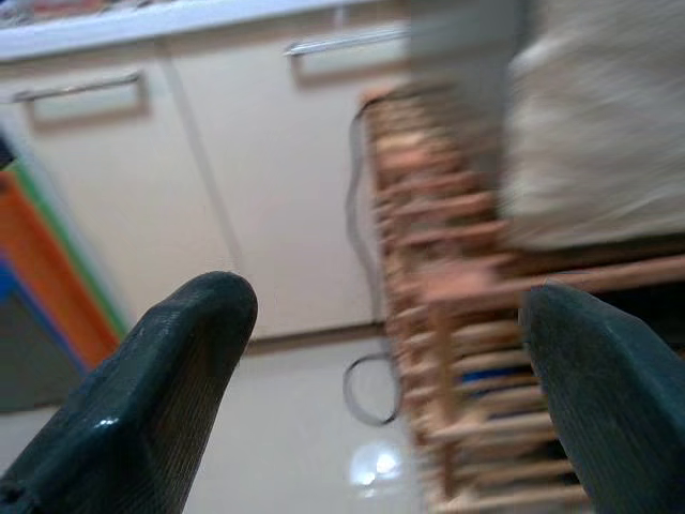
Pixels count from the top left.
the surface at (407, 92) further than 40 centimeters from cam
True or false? true
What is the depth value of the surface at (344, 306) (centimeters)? 98.8
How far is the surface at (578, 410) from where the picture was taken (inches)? 3.1
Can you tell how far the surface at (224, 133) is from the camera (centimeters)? 73.6
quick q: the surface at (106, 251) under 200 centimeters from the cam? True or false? true
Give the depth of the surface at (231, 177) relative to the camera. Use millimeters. 786
